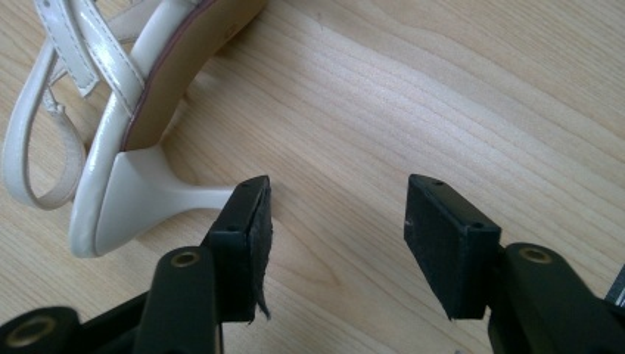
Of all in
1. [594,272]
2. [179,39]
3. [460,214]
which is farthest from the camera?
[594,272]

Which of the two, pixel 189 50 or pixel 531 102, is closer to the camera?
pixel 189 50

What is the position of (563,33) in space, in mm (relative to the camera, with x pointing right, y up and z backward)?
(125, 71, -158)

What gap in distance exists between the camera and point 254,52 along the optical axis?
0.159 meters

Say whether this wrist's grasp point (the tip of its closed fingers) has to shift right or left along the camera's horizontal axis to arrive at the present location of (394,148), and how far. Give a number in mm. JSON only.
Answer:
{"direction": "right", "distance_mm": 30}

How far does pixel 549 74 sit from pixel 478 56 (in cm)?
3.5

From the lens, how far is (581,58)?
0.513ft

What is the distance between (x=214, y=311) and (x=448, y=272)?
54mm

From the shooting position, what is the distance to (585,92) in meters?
0.154

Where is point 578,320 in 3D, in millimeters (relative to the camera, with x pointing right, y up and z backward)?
(42, -23, -50)

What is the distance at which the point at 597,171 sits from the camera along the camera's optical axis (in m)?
0.150

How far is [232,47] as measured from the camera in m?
0.160

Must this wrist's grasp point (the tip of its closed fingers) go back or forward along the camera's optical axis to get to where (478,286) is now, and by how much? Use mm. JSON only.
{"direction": "back", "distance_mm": 40}

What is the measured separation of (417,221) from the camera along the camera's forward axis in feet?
0.308

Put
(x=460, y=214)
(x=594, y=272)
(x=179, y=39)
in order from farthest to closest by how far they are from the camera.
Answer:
1. (x=594, y=272)
2. (x=179, y=39)
3. (x=460, y=214)

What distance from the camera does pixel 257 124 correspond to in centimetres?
15.5

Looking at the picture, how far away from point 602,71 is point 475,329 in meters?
0.139

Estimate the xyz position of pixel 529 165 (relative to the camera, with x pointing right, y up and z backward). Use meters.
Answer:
(0.103, 0.005, -0.151)

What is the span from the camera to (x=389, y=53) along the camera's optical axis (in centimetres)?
15.8

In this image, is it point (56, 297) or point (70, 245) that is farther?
point (56, 297)

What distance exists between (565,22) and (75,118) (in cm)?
24.7

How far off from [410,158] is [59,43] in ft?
0.453

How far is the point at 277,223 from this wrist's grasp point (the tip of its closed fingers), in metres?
0.047

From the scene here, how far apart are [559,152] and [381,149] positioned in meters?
0.085

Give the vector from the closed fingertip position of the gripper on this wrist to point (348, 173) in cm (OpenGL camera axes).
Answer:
(0.9, 0.8, -4.0)

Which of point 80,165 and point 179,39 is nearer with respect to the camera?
point 179,39

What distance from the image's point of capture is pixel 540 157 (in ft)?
0.497
